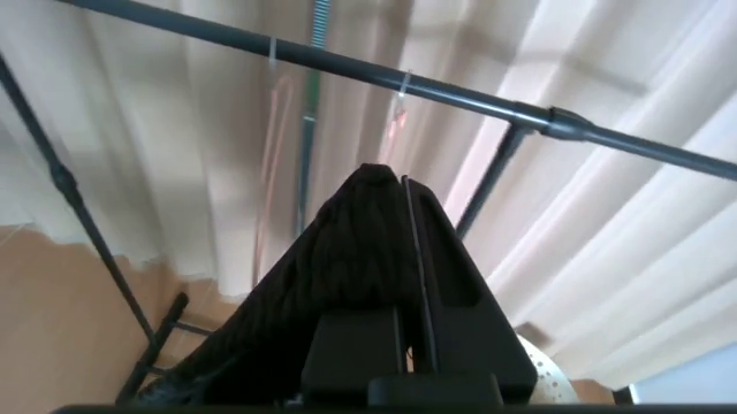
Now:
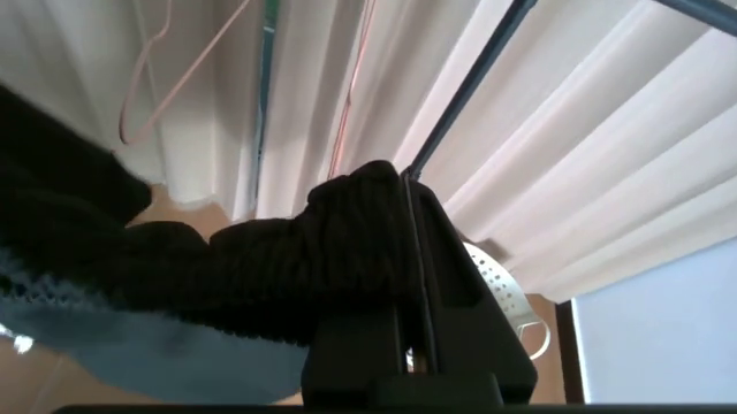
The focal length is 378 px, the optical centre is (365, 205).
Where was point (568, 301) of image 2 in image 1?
[626, 388]
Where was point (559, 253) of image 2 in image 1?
[603, 336]
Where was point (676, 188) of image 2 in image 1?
[711, 269]
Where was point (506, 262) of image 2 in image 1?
[547, 348]
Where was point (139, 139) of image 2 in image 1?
[192, 238]
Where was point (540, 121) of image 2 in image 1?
[556, 214]
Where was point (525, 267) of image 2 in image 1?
[571, 351]
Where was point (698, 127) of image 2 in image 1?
[714, 213]
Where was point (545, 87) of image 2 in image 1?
[553, 188]
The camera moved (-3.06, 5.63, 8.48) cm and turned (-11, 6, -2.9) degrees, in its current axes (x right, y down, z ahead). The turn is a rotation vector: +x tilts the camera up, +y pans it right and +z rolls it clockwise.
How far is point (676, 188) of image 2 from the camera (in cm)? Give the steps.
Same point in image 1: (711, 269)
Lens distortion: small
Corrected for the turn = (711, 269) rotated by (11, -6, 2.9) degrees = (638, 208)
Parallax in x = 638 - 676 = -38 px
Pixels from centre = 638 - 365 = 273 px
Depth = (focal length · move right - pixels from centre · move ahead) / parallax = (378 · (-3.06) - 273 · 8.48) / (-38) = (-1156.68 - 2315.04) / (-38) = -3471.72 / (-38) = 91.4 cm
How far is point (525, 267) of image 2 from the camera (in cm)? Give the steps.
Same point in image 1: (571, 351)
Lens distortion: small
Corrected for the turn = (571, 351) rotated by (11, -6, 2.9) degrees = (508, 276)
Parallax in x = 508 - 525 = -17 px
Pixels from centre = 508 - 365 = 143 px
Depth = (focal length · move right - pixels from centre · move ahead) / parallax = (378 · (-3.06) - 143 · 8.48) / (-17) = (-1156.68 - 1212.64) / (-17) = -2369.32 / (-17) = 139.4 cm
